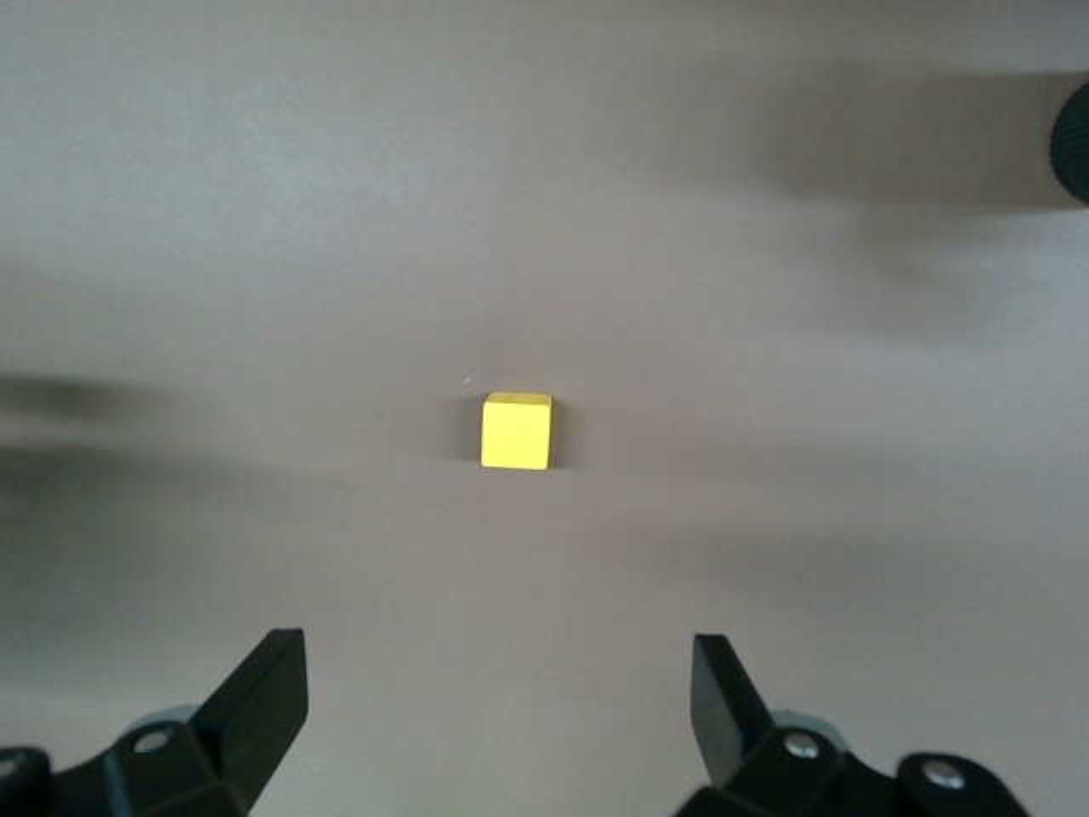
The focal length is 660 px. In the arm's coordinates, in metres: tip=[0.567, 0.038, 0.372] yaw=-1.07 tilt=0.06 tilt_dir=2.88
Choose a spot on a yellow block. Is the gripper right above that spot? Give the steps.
Yellow block: pixel (516, 429)
Where the gripper would land: (548, 421)
Error right in the image ≈ -0.024 m
Error up in the image ≈ -0.006 m
Image right, in the arm's axes = (cos(yaw), sin(yaw)) = (cos(-1.07), sin(-1.07)) = (0.480, -0.877)
Image up, in the arm's axes = (-sin(yaw), cos(yaw)) = (0.877, 0.480)
Move = error right × image right + error up × image up = -0.024 × (0.480, -0.877) + (-0.006) × (0.877, 0.480) = (-0.017, 0.018) m
New position = tip + move = (0.567, 0.038) + (-0.017, 0.018) = (0.550, 0.056) m
Distance to move = √((-0.017)² + 0.018²) = 0.025 m
Lined up (within 0.02 m)? 0.025 ≥ 0.02, so no
